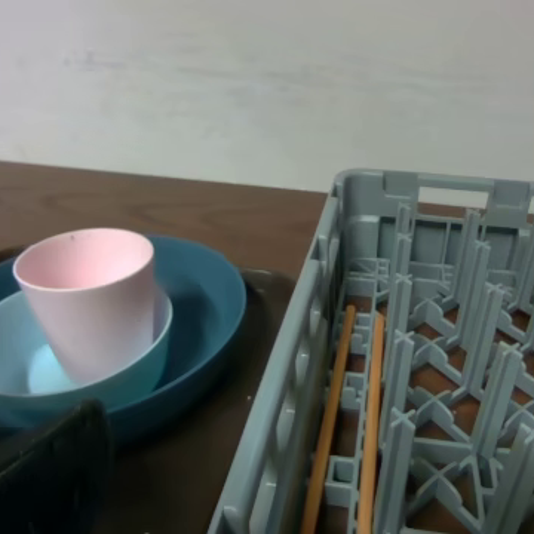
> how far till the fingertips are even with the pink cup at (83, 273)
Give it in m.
0.210 m
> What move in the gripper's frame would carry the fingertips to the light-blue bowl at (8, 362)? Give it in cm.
Left by 21.2 cm / down by 11.2 cm / forward by 17.8 cm
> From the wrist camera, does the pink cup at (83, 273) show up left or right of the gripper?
Left
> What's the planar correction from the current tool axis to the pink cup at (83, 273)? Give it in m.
Left by 0.168 m / down by 0.064 m
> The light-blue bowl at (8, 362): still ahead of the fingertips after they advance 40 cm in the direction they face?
Nope
